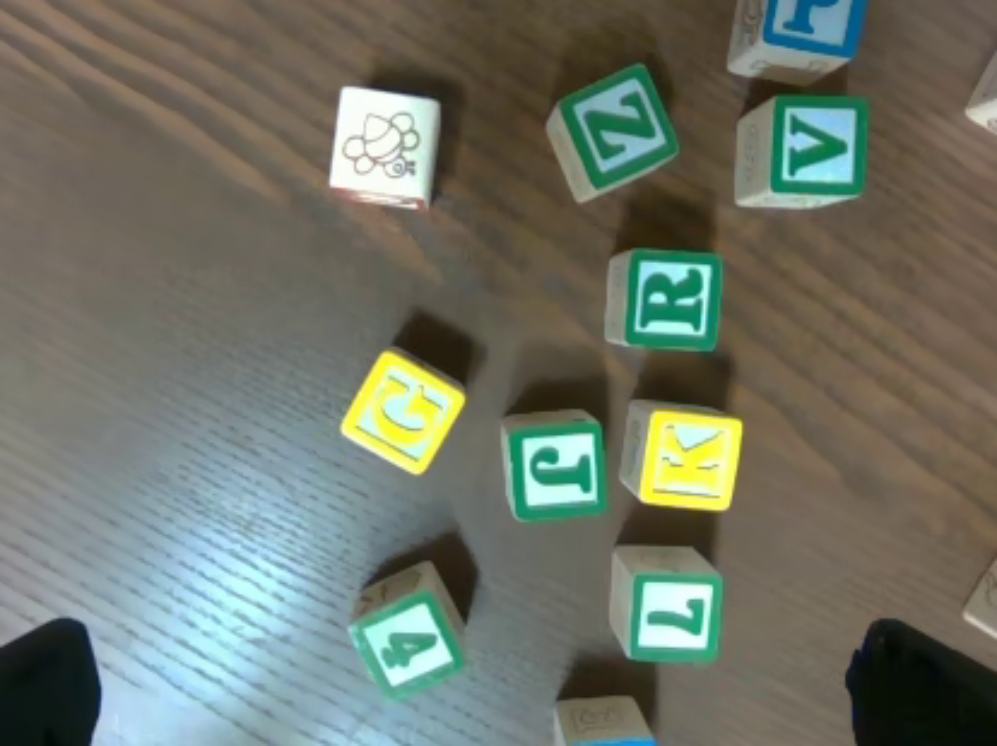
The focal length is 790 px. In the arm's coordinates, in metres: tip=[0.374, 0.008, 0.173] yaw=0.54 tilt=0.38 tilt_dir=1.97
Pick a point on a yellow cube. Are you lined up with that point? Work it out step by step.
Yellow cube: pixel (405, 405)
Going straight down, the gripper lands at: (437, 459)
Error right in the picture ≈ -0.010 m
Error up in the picture ≈ 0.016 m
Picture right, in the arm's axes = (cos(yaw), sin(yaw)) = (cos(0.54), sin(0.54)) = (0.858, 0.514)
Picture up, in the arm's axes = (-sin(yaw), cos(yaw)) = (-0.514, 0.858)
Move = error right · picture right + error up · picture up = -0.010 · (0.858, 0.514) + 0.016 · (-0.514, 0.858) = (-0.017, 0.009) m
Target = tip + move = (0.374, 0.008) + (-0.017, 0.009) = (0.357, 0.017) m
Length of the move = √((-0.017)² + 0.009²) = 0.019 m
Lined up (within 0.02 m)? 0.019 < 0.02, so yes
